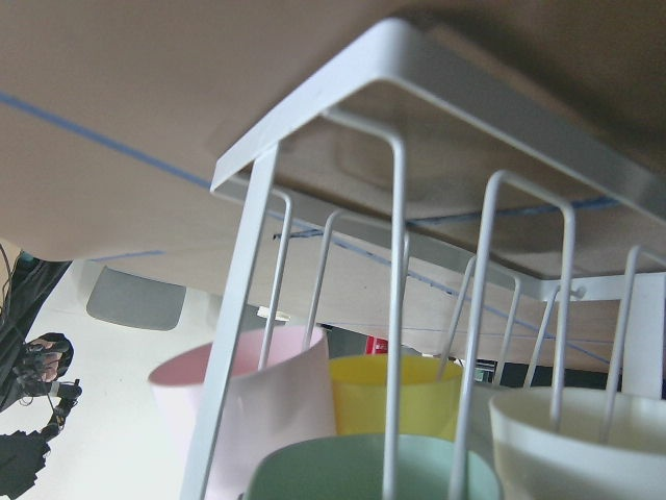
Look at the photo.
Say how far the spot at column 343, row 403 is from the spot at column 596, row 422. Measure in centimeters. 10.2 cm
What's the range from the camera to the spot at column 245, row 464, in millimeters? 174 mm
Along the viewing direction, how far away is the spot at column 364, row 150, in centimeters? 18.0 cm
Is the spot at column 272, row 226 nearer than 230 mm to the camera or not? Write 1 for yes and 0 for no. 0
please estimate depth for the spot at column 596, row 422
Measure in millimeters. 188 mm
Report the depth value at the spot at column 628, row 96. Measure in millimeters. 125 mm
